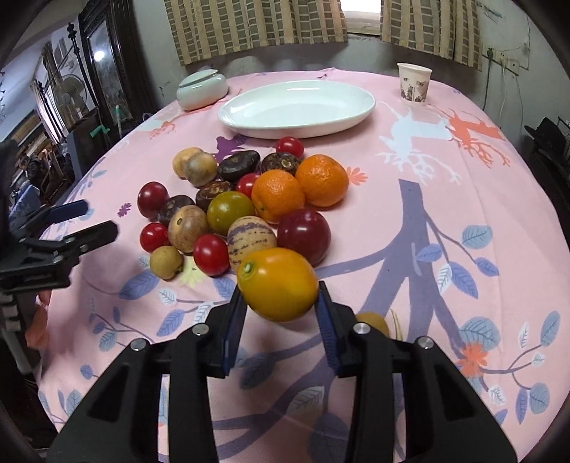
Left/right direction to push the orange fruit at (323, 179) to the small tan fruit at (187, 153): left.
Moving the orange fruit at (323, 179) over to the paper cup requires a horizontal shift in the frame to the right.
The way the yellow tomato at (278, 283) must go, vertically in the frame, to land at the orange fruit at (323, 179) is up.
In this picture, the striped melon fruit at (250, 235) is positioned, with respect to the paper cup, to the left.
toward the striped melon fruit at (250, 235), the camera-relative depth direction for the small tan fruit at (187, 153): closer
